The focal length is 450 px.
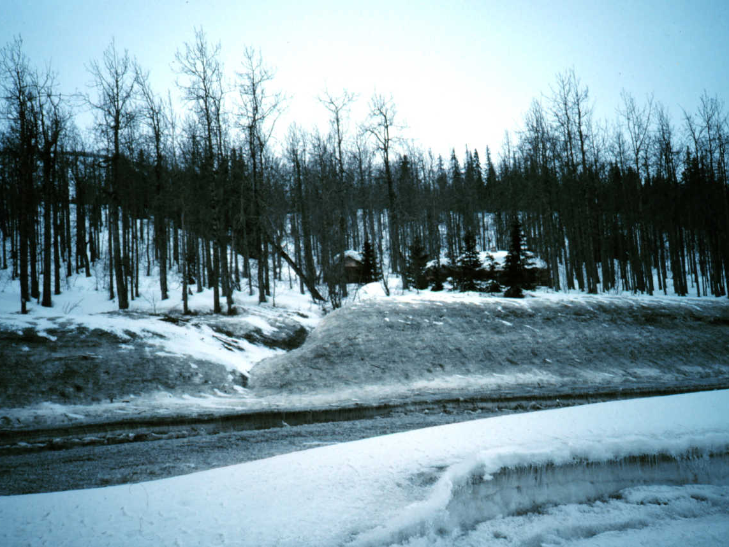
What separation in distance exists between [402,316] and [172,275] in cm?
2530

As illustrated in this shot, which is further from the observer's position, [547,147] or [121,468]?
[547,147]

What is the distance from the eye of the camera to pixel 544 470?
4614 mm

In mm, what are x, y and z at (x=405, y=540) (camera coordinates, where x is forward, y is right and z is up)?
(3298, 302, -1974)

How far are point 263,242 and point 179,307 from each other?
586cm

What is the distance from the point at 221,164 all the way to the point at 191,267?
514 inches

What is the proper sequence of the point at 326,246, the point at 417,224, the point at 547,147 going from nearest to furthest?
the point at 326,246, the point at 547,147, the point at 417,224

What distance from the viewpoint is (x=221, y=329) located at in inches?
672

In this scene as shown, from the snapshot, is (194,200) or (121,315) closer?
(121,315)

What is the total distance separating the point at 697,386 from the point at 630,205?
93.1ft

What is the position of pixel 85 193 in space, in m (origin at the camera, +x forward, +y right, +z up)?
(36.16, -22.86, 6.57)

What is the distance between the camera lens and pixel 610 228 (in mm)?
45525

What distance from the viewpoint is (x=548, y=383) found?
13.6 meters

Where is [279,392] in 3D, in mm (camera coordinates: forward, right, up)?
(12217, -2335, -3282)

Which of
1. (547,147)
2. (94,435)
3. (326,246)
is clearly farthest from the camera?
(547,147)

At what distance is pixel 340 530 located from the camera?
3256 millimetres

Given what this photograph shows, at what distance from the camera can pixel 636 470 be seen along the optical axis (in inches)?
194

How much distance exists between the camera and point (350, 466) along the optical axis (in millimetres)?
4448

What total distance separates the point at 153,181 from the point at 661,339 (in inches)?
1235

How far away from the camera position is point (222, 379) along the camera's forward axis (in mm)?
12777

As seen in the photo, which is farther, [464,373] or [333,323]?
[333,323]

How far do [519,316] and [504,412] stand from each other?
8586 mm

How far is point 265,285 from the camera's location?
2684 centimetres
